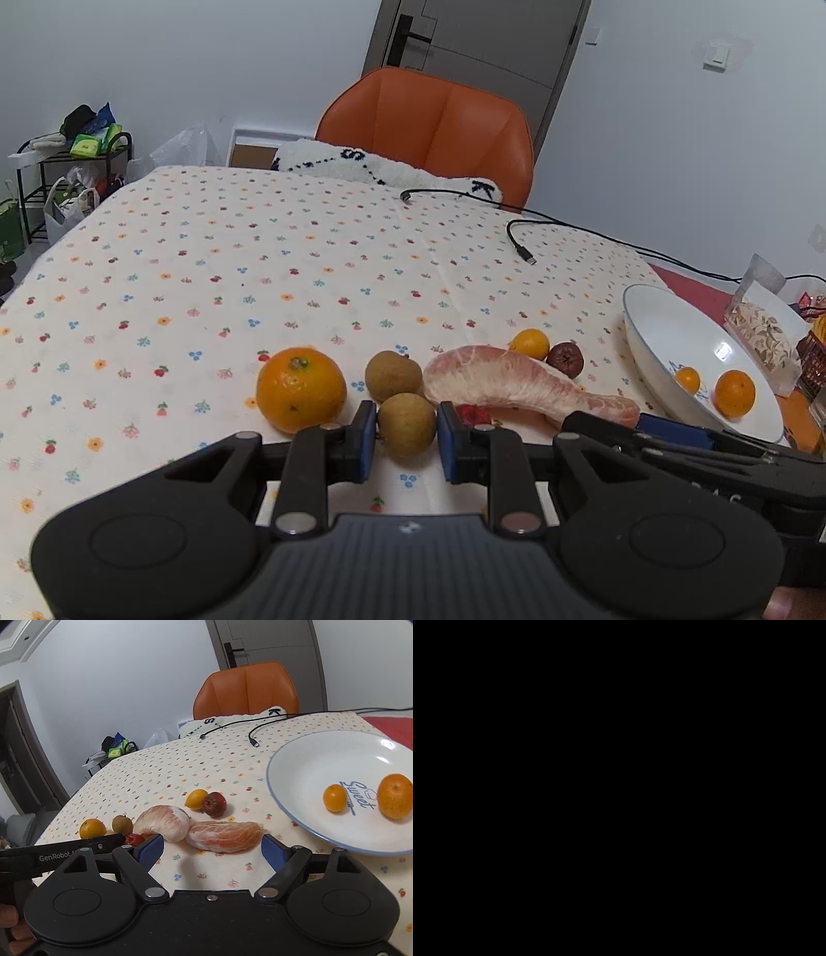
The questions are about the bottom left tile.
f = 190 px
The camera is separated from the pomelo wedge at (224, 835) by 15.9 centimeters.
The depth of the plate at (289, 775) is 20.0 centimeters.
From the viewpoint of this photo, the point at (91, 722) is 174.9 centimeters away.
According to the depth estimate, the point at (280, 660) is 126.3 centimeters from the camera.
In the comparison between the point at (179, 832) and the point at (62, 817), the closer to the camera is the point at (179, 832).
